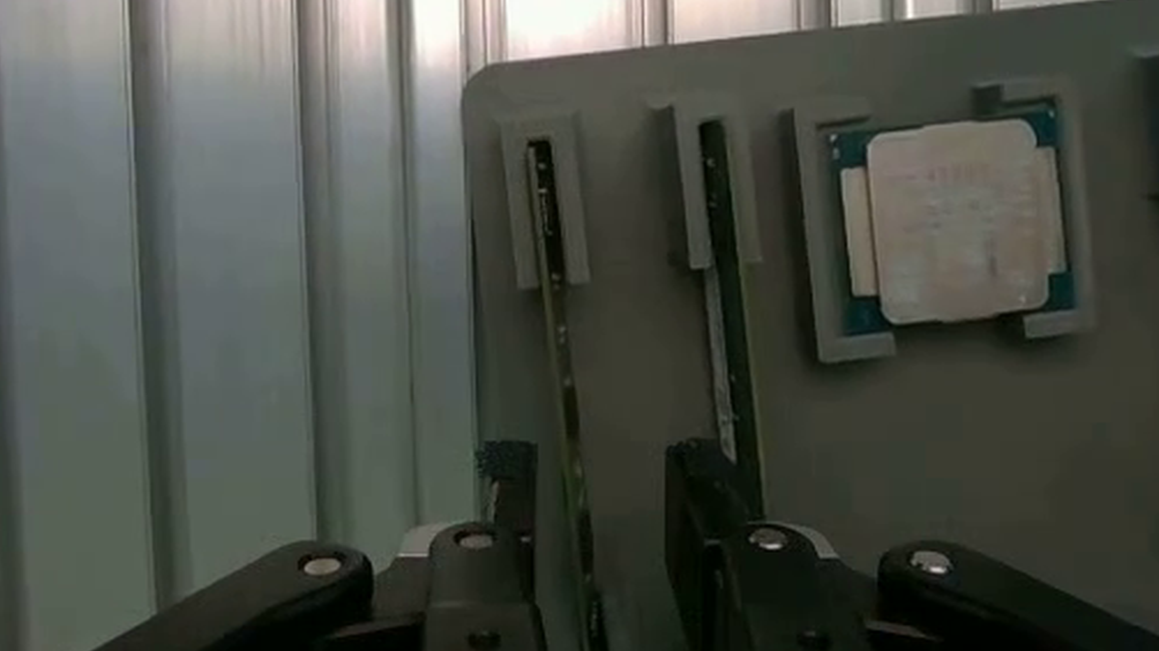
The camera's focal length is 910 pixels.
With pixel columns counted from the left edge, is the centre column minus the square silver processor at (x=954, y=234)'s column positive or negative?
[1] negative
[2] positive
1
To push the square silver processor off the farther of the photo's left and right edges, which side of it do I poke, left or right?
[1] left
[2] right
2
